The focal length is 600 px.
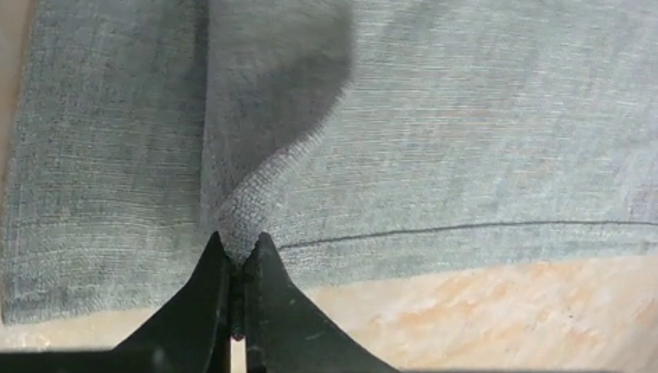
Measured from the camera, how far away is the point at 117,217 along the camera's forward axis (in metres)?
0.151

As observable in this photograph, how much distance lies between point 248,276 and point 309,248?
0.091m

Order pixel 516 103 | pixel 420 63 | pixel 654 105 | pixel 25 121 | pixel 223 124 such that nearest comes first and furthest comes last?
pixel 25 121 → pixel 223 124 → pixel 420 63 → pixel 516 103 → pixel 654 105

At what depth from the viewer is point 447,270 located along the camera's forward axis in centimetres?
25.7

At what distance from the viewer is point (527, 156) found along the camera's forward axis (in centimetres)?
24.7

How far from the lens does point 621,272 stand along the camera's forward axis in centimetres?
37.4

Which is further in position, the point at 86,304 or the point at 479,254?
the point at 479,254

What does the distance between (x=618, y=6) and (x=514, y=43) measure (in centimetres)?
5.3

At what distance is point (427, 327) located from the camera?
27.5 centimetres

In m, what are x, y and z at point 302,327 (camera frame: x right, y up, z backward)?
(-0.004, -0.021, -0.089)

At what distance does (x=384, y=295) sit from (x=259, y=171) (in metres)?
0.109

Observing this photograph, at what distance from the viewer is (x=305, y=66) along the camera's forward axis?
16.0 centimetres

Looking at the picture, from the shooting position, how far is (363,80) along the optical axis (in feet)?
0.590

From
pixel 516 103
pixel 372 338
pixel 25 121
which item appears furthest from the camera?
pixel 372 338

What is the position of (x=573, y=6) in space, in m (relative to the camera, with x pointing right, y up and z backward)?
(0.084, 0.063, -0.220)

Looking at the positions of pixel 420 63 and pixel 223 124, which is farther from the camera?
pixel 420 63

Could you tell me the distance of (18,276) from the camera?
0.141 meters

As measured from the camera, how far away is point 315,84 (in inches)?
6.46

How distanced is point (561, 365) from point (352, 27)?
0.310m

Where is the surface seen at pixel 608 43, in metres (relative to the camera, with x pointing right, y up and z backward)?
(0.105, 0.054, -0.243)

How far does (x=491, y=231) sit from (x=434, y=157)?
61mm

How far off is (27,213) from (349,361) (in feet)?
0.299

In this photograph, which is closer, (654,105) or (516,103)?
(516,103)
